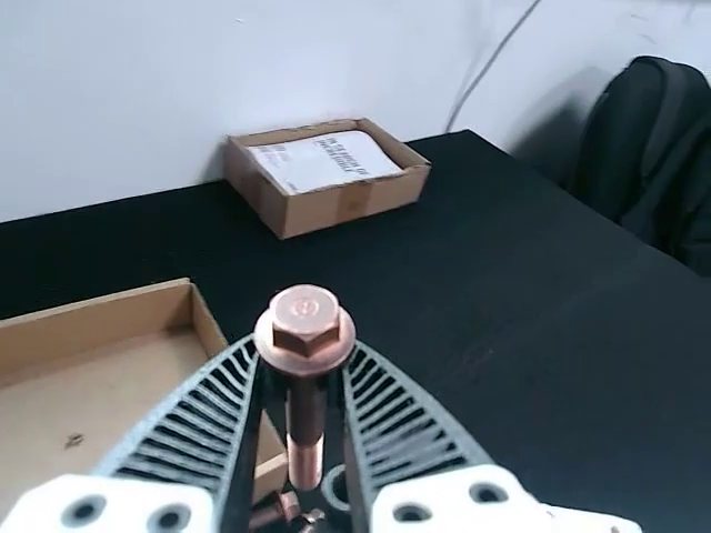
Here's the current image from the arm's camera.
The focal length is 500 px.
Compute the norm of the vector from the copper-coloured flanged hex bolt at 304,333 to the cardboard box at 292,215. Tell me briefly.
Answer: Best guess: 35.9 centimetres.
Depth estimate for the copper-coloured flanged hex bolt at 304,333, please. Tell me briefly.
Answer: Close to 10.2 centimetres.
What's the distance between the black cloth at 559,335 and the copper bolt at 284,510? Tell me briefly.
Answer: Best guess: 29.6 centimetres.
